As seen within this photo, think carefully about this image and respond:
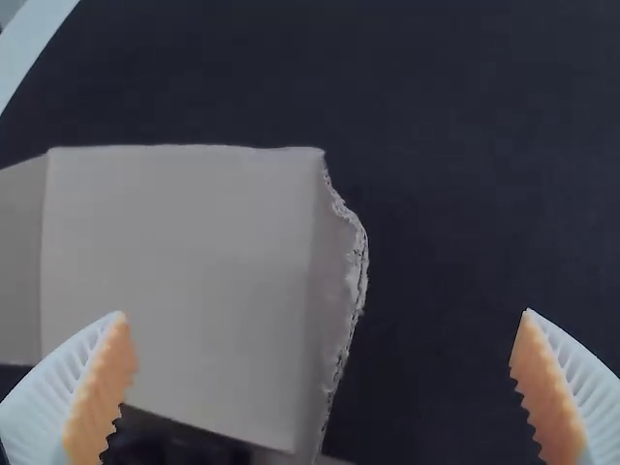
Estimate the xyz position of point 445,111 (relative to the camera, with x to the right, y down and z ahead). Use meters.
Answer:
(0.097, -0.100, 0.385)

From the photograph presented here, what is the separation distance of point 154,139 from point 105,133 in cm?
7.3

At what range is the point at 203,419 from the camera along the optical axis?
225 mm

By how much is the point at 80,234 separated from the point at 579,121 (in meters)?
0.346

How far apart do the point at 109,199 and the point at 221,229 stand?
65 millimetres

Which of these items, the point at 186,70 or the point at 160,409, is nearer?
the point at 160,409

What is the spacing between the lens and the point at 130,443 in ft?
0.982

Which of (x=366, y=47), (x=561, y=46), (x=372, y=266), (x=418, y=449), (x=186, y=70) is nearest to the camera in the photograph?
(x=418, y=449)

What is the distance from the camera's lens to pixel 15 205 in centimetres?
24.3

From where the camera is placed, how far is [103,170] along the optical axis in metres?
0.241

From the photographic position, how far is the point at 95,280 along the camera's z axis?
244mm

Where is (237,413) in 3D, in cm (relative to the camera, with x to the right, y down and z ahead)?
(-3.4, 7.3, 22.0)

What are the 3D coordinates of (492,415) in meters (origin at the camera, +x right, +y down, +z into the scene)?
(0.100, 0.098, 0.277)

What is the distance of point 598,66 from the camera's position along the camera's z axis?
0.368m

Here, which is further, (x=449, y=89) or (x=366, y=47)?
(x=366, y=47)

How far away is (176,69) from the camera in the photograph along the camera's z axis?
1.647 feet

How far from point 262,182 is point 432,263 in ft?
0.509

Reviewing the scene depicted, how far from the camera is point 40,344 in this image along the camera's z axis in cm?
26.1

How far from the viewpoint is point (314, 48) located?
0.458m

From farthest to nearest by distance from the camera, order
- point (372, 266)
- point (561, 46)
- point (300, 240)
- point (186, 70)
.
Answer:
point (186, 70), point (561, 46), point (372, 266), point (300, 240)

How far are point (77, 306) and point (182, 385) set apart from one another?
7.3 centimetres

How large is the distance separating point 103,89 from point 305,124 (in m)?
0.267
